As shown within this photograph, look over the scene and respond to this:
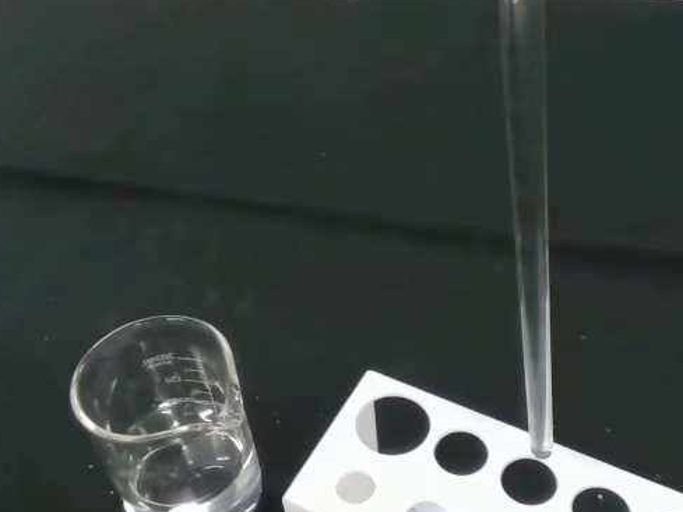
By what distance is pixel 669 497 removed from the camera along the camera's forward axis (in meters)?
0.315

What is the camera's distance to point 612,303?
505 millimetres

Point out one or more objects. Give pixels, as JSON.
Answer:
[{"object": "thin clear glass rod", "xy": [531, 243]}]

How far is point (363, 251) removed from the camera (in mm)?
553

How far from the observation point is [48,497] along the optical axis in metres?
0.441

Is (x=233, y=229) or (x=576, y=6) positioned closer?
(x=233, y=229)

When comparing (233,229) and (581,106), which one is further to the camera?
(581,106)

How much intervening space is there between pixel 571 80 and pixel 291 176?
0.792 feet

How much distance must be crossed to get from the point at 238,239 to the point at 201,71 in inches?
8.28

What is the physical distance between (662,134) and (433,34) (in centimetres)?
22.1

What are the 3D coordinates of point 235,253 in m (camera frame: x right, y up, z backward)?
(-0.069, 0.002, -0.561)

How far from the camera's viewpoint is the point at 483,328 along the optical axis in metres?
0.499

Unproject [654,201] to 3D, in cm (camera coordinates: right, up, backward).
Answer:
(21.0, 3.7, -56.6)

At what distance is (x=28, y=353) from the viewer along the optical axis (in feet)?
1.682

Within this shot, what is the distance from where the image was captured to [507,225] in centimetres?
56.2

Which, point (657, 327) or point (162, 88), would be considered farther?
point (162, 88)

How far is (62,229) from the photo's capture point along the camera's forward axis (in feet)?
1.936

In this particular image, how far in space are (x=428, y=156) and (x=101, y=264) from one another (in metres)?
0.238
